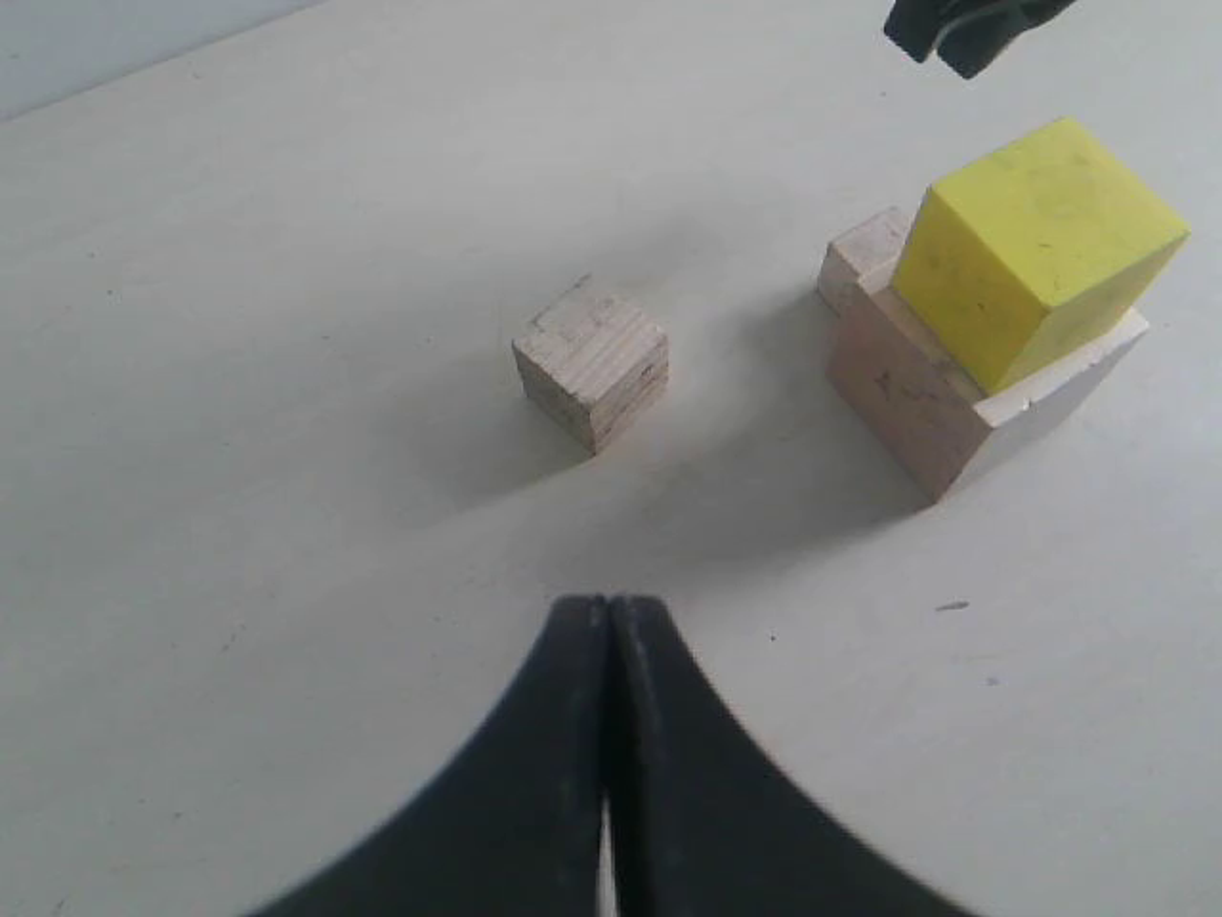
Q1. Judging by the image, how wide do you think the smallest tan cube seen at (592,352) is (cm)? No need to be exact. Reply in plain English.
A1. To grasp the smallest tan cube seen at (592,352), the gripper must open about 6 cm.

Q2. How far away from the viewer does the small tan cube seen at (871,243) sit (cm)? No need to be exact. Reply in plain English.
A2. The depth of the small tan cube seen at (871,243) is 43 cm.

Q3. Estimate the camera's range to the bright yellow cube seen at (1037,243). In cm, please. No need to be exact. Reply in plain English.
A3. The z-distance from the camera to the bright yellow cube seen at (1037,243) is 31 cm.

